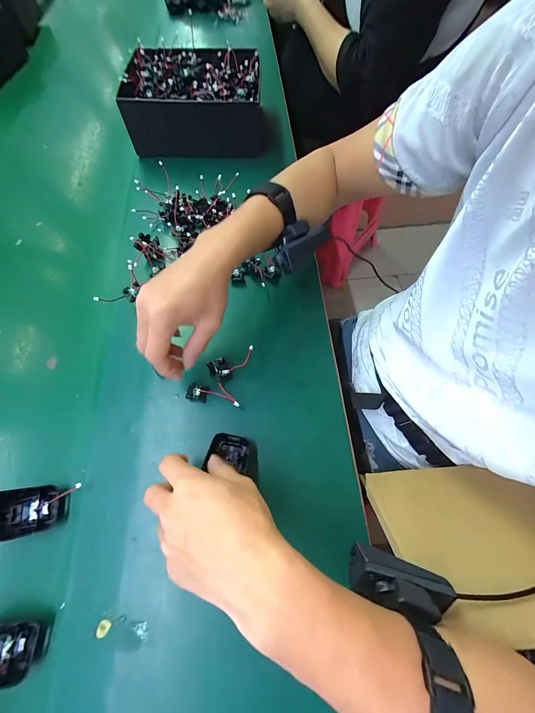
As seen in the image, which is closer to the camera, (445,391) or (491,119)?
(491,119)

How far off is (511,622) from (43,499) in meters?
0.433

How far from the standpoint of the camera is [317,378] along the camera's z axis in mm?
367

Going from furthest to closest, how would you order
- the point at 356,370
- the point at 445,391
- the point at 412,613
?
1. the point at 356,370
2. the point at 445,391
3. the point at 412,613

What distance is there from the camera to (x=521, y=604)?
0.716 ft

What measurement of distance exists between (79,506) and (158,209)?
428mm

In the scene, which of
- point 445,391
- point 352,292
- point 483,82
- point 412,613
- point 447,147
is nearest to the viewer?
point 412,613

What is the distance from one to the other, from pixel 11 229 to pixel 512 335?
1.398m

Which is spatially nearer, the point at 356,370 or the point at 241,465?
the point at 241,465

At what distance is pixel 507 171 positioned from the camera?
205 millimetres

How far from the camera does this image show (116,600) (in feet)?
0.864

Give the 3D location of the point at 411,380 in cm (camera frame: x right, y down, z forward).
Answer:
(19.0, 3.2, 36.9)

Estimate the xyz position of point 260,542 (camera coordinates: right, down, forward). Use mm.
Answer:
(-4, 119, 178)

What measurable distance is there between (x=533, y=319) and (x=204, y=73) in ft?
2.206

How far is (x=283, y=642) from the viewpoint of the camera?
0.156m

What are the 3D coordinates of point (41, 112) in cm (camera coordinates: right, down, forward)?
(-68.2, -73.6, 84.0)

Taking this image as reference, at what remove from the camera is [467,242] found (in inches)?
9.85

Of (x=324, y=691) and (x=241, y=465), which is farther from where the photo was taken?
(x=241, y=465)

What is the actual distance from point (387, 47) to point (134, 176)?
554 mm

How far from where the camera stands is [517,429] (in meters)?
0.248

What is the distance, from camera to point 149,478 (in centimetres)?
30.6

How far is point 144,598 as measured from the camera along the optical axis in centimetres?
26.4

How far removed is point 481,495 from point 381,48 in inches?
30.94
